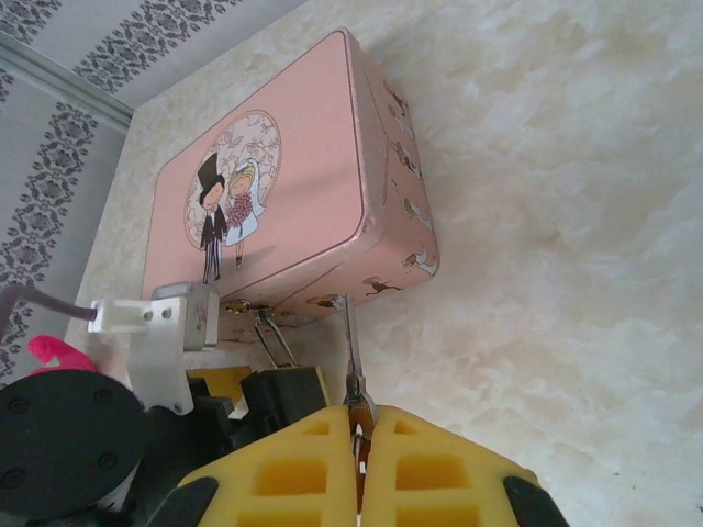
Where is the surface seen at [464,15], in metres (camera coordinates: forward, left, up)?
(0.354, -0.093, 0.209)

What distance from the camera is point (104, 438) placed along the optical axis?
16.0cm

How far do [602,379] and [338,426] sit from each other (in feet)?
0.63

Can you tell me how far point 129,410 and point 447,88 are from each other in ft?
1.02

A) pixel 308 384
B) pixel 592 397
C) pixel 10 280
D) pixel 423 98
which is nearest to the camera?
pixel 592 397

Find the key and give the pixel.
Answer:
(349, 346)

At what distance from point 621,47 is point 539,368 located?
0.20 metres

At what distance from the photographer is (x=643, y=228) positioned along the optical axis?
228 millimetres

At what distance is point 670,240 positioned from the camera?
219 millimetres

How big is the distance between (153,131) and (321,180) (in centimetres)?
56.4

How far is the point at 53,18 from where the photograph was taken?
631mm

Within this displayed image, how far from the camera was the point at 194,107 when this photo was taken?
632 millimetres

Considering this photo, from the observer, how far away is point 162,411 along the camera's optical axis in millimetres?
236

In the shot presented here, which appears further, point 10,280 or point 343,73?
point 10,280

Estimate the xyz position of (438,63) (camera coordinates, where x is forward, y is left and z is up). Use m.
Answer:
(0.355, -0.072, 0.170)

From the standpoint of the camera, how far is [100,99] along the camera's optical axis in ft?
2.57

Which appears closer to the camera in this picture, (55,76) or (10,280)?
(10,280)

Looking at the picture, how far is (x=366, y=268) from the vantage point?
0.876ft
